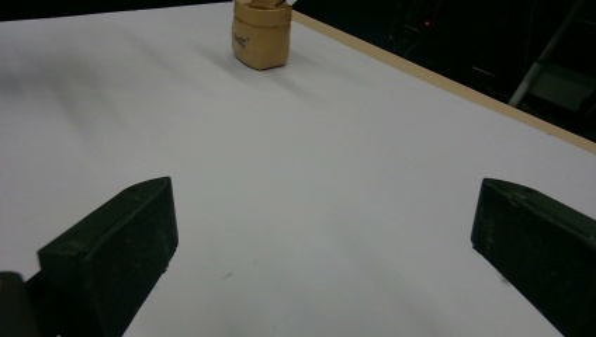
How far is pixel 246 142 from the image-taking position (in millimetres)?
290

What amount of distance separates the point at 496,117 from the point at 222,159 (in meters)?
0.334

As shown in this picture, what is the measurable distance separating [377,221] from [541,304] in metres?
0.163

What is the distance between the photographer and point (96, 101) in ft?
1.039

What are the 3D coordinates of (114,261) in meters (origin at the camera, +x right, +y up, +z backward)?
(-0.037, -0.019, -0.062)

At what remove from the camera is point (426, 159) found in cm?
29.7

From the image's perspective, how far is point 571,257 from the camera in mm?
62

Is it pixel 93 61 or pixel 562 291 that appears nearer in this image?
pixel 562 291

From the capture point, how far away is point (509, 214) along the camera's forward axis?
77 millimetres

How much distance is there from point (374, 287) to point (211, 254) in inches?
4.19

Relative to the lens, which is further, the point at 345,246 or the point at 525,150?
the point at 525,150

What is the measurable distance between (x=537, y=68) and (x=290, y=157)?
59.84 inches

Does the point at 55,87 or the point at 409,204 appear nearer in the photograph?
the point at 409,204

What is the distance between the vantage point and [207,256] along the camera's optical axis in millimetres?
197

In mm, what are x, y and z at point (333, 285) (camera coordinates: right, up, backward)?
(23, -73, -190)

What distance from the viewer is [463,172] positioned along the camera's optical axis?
28.7cm

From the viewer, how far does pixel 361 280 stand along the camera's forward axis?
0.639 ft
